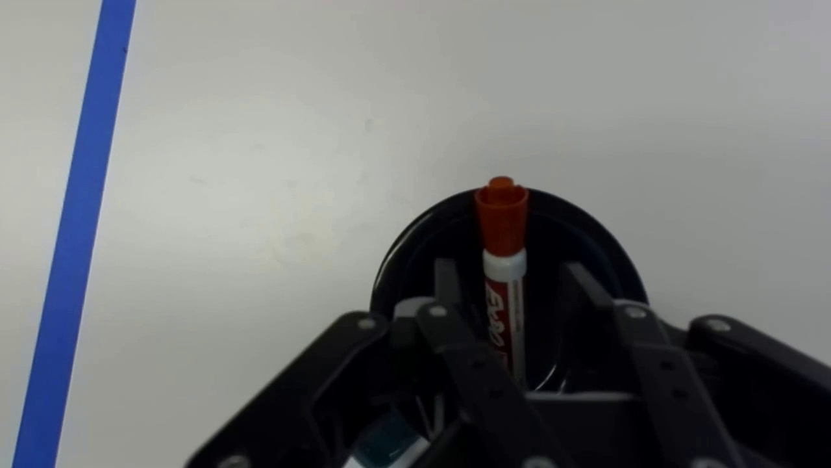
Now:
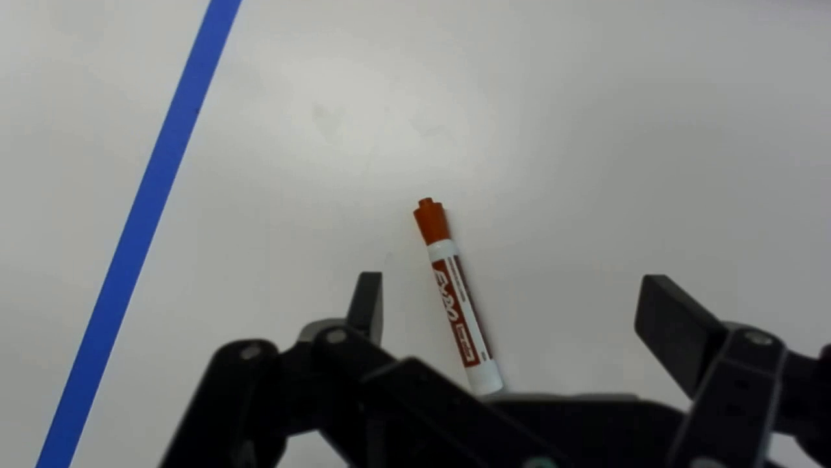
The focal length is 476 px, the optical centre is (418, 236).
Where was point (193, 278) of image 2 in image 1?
[169, 210]
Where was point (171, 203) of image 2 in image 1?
[124, 145]
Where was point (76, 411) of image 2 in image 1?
[59, 403]
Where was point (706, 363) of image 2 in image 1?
on the gripper
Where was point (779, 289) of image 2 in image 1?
[722, 38]
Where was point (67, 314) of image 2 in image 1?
[23, 299]
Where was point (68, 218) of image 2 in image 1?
[2, 198]
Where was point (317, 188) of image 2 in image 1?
[280, 84]
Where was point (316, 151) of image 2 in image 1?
[269, 51]
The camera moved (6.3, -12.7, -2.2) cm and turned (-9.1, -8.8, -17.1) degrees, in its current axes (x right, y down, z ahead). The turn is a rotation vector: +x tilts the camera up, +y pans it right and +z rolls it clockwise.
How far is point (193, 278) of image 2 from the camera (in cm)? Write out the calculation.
In image 1: (169, 210)
Lens distortion: small
Without the rotation = (169, 210) rotated by (9.1, 8.8, 17.1) degrees = (277, 78)
Parallax in y = 78 - 278 = -200 px
Pixels from centre = 78 - 236 = -158 px
Depth = (focal length · move down - pixels from centre · move ahead) / parallax = (476 · (-12.7) - (-158) · (-2.2)) / (-200) = (-6045.2 - 347.6) / (-200) = -6392.8 / (-200) = 32.0 cm
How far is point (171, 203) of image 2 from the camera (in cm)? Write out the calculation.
In image 1: (124, 145)
Lens distortion: small
Without the rotation = (124, 145) rotated by (9.1, 8.8, 17.1) degrees = (252, 2)
Parallax in y = 2 - 203 = -201 px
Pixels from centre = 2 - 236 = -234 px
Depth = (focal length · move down - pixels from centre · move ahead) / parallax = (476 · (-12.7) - (-234) · (-2.2)) / (-201) = (-6045.2 - 514.8) / (-201) = -6560 / (-201) = 32.6 cm
